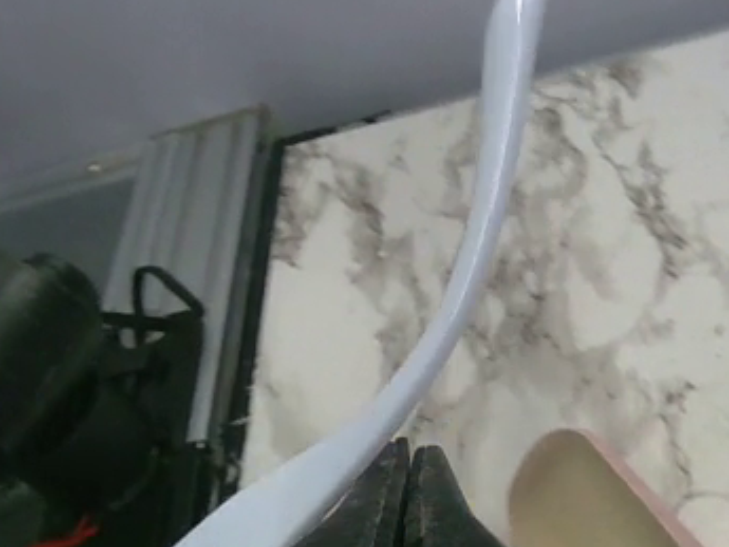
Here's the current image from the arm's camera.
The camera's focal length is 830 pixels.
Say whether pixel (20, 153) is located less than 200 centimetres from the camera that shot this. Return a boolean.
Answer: True
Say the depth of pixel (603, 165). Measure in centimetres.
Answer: Depth: 46.2 centimetres.
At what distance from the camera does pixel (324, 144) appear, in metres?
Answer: Roughly 0.570 metres from the viewpoint.
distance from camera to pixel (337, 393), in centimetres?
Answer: About 42.4 centimetres.
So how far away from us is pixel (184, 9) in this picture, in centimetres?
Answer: 57.0 centimetres.
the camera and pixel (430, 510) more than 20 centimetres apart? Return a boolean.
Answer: False
